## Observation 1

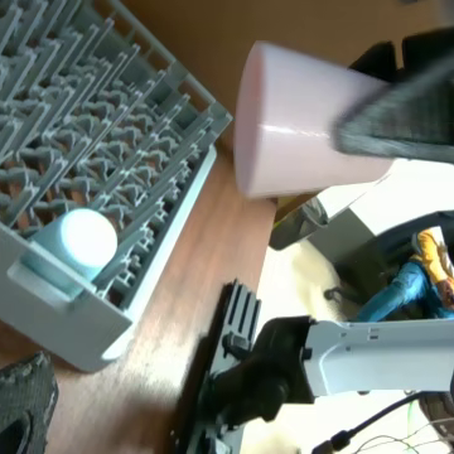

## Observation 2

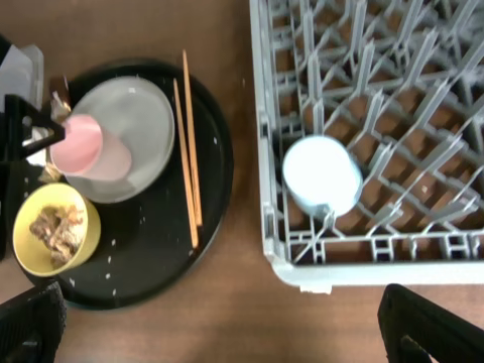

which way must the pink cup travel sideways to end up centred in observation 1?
Left.
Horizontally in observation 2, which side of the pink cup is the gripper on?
Right.
